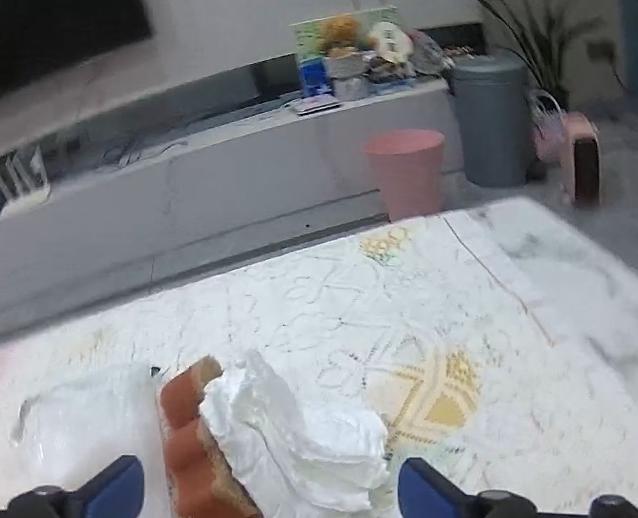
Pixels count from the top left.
more distant of the worktop at (x=530, y=315) / the spot at (x=105, y=62): The spot at (x=105, y=62)
more distant of the brown sponge at (x=203, y=465) / the spot at (x=92, y=279): The spot at (x=92, y=279)
more distant of the spot at (x=544, y=186) / the spot at (x=192, y=484): The spot at (x=544, y=186)
the worktop at (x=530, y=315) / the spot at (x=391, y=47) distance: 1.50 meters
